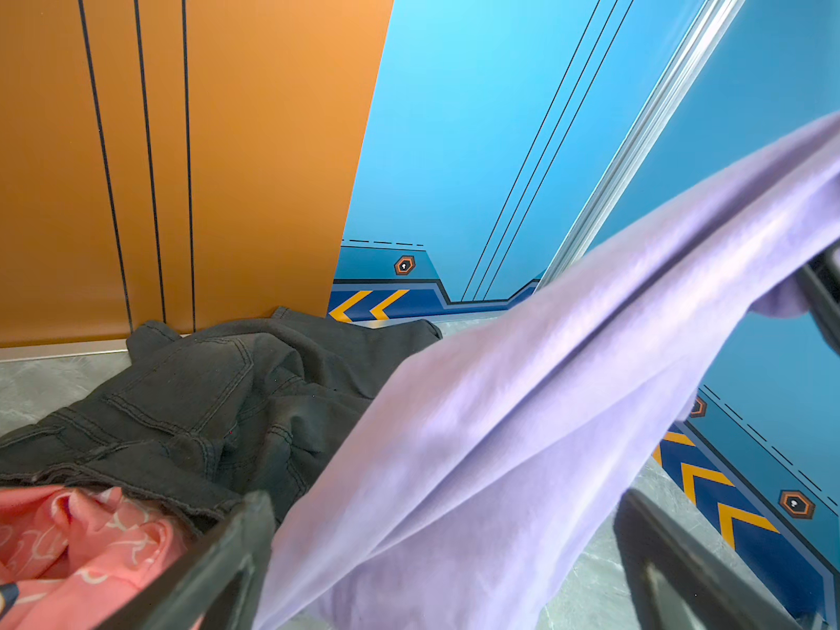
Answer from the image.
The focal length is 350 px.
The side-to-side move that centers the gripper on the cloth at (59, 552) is 292 mm to the left.
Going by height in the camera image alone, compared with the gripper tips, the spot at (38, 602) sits lower.
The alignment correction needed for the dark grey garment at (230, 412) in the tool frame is 245 mm to the left and 190 mm down.
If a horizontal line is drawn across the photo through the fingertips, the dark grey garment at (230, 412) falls above it.
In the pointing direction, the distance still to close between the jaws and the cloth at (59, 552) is 102 mm.
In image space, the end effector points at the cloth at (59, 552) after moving down.
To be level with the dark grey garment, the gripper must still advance 252 mm.
